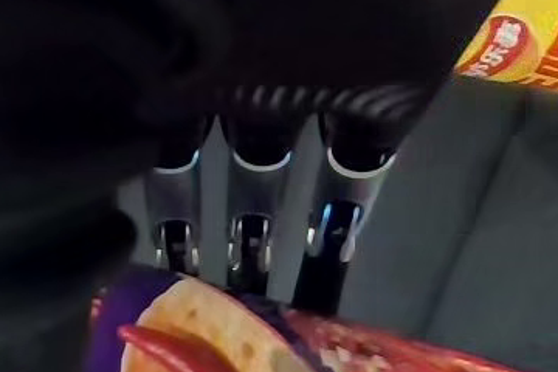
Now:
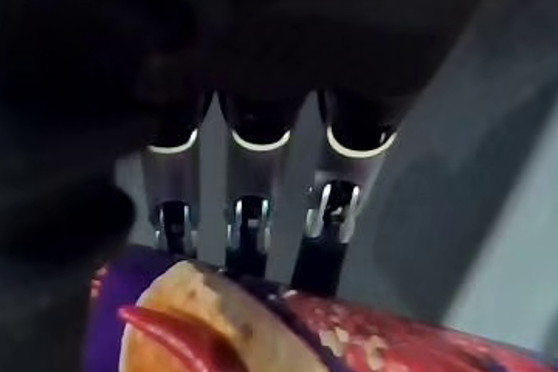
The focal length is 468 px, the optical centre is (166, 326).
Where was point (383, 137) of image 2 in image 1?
on the gripper
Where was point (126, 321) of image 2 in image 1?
moved
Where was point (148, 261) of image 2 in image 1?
on the gripper
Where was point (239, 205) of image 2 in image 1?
on the gripper
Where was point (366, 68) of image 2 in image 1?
on the gripper
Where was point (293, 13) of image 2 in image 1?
on the gripper
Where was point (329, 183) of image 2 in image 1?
on the gripper
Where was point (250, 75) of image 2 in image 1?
on the gripper
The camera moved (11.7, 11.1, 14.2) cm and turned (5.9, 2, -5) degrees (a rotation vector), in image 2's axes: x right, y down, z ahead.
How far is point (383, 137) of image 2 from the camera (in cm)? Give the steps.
Same point in image 1: it moves with the camera, so can't triangulate
Estimated depth ~ 10.6 cm
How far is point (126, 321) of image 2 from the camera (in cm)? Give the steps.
Same point in image 1: it moved, so can't triangulate
Estimated depth ~ 9.5 cm
